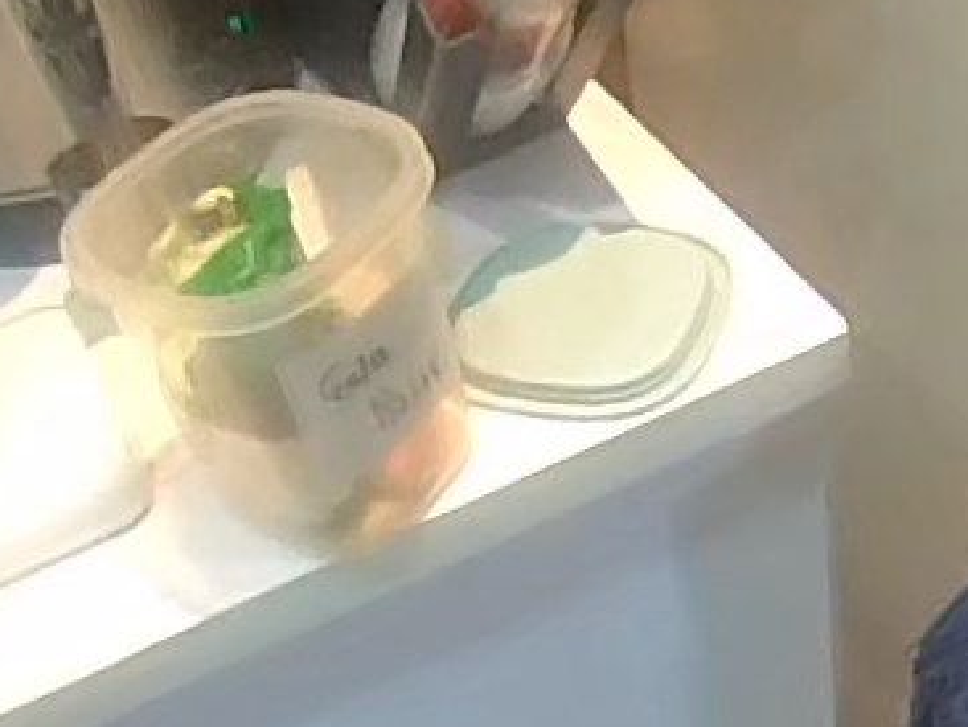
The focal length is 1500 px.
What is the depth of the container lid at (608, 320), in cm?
74.1
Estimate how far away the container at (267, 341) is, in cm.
65.2
